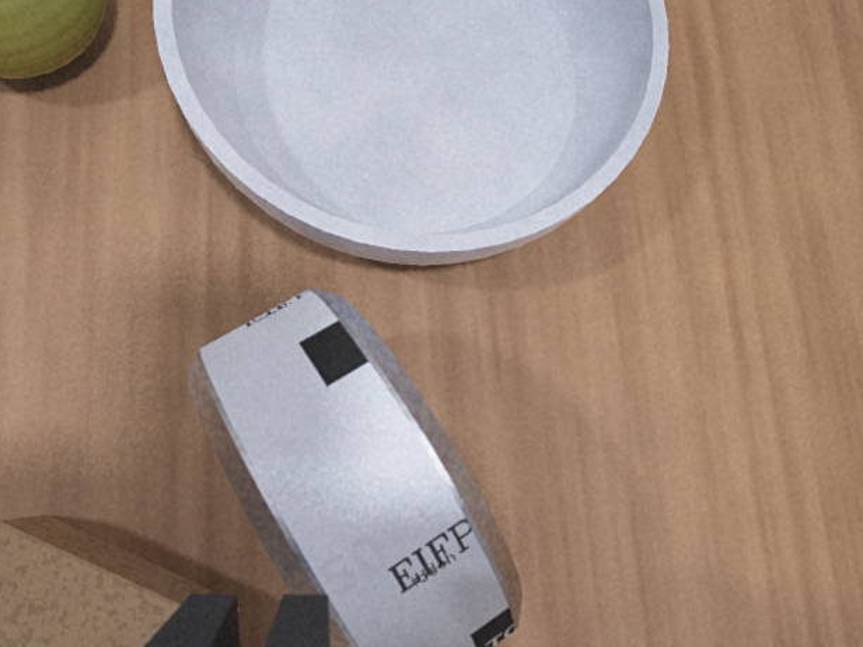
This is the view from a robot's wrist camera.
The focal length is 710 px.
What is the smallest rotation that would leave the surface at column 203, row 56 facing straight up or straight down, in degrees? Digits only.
62

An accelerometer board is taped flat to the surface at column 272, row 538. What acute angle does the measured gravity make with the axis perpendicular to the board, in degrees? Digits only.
45

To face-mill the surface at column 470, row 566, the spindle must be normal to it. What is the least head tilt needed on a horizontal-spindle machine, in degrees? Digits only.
62

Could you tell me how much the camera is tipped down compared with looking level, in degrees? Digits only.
75

